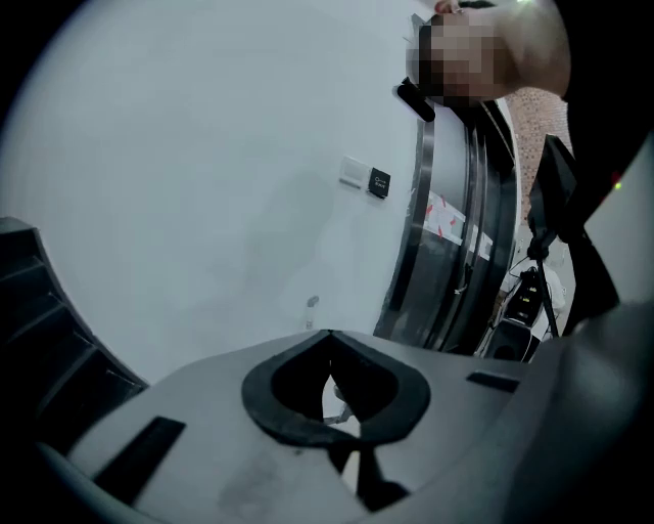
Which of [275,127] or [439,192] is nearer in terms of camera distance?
[275,127]

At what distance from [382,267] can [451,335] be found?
5.152ft

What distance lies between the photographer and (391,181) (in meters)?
0.528

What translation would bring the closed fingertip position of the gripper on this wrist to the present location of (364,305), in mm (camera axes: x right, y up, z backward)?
(132, -132, -479)

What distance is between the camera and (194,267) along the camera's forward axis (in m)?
0.368

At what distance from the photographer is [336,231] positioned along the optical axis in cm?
49.6

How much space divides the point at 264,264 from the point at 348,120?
0.565m

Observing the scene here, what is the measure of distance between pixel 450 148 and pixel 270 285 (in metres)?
1.517

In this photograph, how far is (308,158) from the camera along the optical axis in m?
0.418

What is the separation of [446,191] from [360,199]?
894 mm

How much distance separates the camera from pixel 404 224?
581 millimetres

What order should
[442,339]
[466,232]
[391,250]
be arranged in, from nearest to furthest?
[391,250], [466,232], [442,339]

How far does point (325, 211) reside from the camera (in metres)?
0.471

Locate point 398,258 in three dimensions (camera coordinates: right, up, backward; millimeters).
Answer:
(280, 2, -594)

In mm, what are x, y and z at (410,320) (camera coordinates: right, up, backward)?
(601, -459, -1019)

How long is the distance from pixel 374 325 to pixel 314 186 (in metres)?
0.600

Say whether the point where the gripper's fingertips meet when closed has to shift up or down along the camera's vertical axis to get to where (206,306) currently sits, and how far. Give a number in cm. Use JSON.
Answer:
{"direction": "down", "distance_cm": 9.6}

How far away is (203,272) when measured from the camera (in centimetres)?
38.0

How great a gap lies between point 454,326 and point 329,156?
73.07 inches

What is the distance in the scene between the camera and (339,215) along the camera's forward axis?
0.488 meters

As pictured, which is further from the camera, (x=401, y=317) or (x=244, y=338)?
(x=401, y=317)

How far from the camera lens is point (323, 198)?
1.510 ft

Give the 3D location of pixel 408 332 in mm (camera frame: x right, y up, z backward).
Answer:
(609, -563, -1044)

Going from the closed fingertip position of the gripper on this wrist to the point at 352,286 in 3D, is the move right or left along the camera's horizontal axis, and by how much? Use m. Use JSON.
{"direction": "right", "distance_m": 0.076}

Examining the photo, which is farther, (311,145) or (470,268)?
(470,268)

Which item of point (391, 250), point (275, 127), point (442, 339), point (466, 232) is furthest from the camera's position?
point (442, 339)

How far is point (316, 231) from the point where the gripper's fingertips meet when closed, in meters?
0.392
